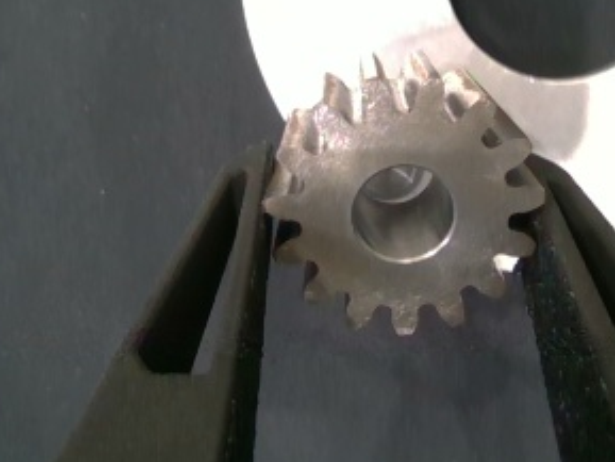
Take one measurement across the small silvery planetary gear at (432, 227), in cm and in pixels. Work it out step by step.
True size ~ 4.1 cm
Endpoints: (302, 111), (504, 291)
Size in the image = sqrt((504 - 302)**2 + (291 - 111)**2) = 271 px
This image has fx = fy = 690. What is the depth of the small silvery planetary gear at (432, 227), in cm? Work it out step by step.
Depth = focal length * true size / size in the image = 690 * 4.1 / 271 = 10.4 cm
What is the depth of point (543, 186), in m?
0.105
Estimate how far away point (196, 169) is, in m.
0.168
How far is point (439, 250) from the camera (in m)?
0.104
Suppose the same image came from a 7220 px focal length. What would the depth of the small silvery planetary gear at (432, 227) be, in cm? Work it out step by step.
Depth = focal length * true size / size in the image = 7220 * 4.1 / 271 = 109.2 cm
